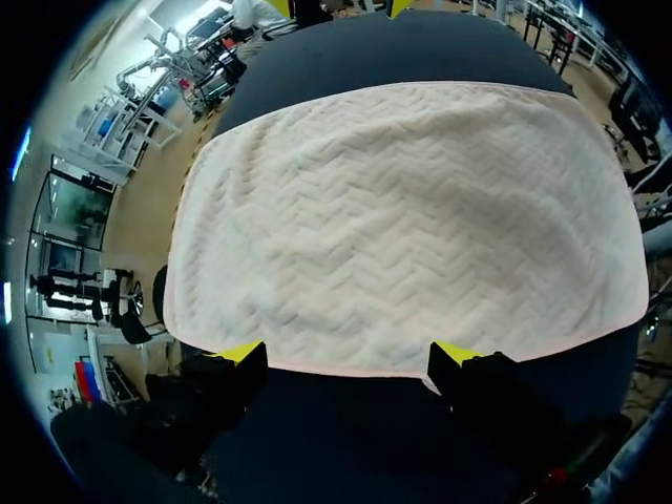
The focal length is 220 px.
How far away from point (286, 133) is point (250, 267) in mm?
172

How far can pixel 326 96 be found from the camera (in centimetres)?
24.5

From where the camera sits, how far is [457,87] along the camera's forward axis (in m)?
0.194

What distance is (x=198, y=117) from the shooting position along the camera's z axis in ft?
5.654

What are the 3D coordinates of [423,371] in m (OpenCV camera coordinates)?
(0.064, 0.091, 0.159)

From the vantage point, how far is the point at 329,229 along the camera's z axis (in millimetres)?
203

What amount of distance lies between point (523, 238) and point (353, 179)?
6.81 inches

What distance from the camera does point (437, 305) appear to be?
167mm

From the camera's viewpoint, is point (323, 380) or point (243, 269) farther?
point (243, 269)

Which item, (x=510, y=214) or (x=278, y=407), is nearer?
(x=510, y=214)

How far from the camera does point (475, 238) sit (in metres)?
0.167

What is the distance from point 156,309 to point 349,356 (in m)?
1.209

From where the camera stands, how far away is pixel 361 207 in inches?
7.84

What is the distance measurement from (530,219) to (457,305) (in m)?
0.112

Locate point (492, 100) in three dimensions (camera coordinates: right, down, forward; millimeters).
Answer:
(186, -203, 178)

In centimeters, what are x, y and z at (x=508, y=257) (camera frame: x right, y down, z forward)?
(14.2, -0.3, 15.6)

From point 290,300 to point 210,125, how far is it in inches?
91.36

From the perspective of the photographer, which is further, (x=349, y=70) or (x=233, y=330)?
(x=349, y=70)

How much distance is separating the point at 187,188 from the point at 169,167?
233.1 cm

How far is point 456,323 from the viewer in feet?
0.523

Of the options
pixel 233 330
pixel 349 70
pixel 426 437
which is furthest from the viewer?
pixel 349 70

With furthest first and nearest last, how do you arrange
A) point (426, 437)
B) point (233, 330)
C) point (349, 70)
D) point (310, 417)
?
point (349, 70), point (233, 330), point (310, 417), point (426, 437)

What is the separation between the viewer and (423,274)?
17.4 centimetres
